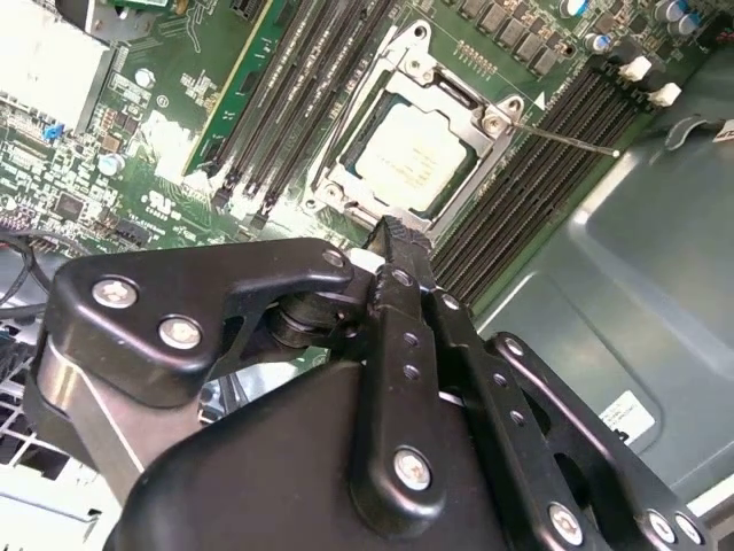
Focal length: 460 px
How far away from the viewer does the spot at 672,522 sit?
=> 81 mm
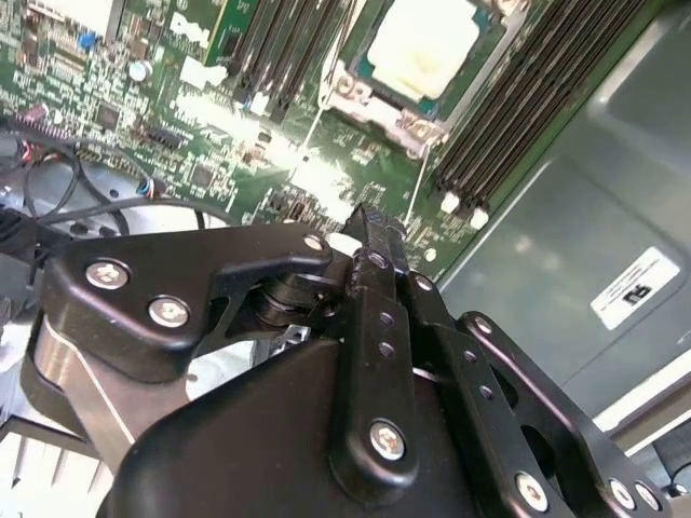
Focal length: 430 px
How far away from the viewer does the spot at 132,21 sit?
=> 209 mm
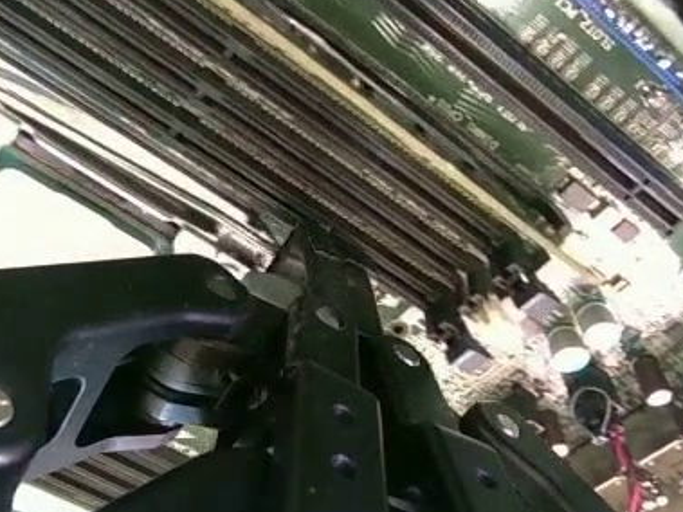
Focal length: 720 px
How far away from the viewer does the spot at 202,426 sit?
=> 107 mm
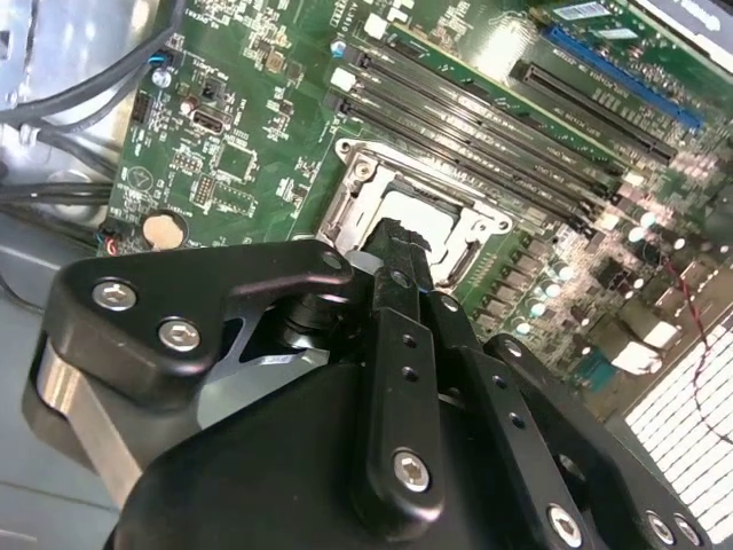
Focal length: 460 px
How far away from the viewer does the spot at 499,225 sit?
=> 245 mm
